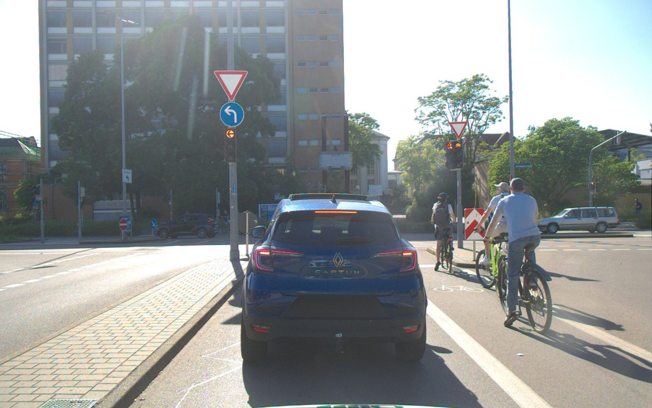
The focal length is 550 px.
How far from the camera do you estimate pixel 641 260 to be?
552 inches

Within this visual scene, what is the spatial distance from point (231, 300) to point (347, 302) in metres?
4.03

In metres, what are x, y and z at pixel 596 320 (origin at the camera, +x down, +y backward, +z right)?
(1.53, -7.36, 3.56)

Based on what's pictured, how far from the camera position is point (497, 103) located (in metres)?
68.2

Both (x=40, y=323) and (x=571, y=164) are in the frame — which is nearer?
(x=40, y=323)

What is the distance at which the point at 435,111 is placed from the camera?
231ft

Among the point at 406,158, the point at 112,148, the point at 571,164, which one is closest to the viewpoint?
the point at 571,164

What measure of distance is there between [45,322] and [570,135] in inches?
1666

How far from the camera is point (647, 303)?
8.49 metres

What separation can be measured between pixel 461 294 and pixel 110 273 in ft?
26.6

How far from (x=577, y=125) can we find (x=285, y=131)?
141 feet

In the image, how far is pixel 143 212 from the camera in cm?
6433

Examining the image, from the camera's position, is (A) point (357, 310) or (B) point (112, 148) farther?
(B) point (112, 148)

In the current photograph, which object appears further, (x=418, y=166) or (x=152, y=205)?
(x=418, y=166)

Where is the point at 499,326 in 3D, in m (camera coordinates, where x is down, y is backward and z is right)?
(1.51, -6.94, 2.13)

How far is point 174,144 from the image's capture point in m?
51.0

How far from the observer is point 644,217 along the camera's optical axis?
124 feet

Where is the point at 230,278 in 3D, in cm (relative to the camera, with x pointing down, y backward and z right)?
(141, -1040, -191)

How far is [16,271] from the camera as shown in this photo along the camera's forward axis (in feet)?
46.6

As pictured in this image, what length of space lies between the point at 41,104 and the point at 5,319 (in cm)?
8014

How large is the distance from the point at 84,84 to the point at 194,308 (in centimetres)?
4887

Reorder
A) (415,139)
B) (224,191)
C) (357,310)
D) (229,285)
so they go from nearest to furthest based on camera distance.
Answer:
1. (357,310)
2. (229,285)
3. (224,191)
4. (415,139)

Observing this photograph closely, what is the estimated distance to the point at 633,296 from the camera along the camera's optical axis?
29.9 feet
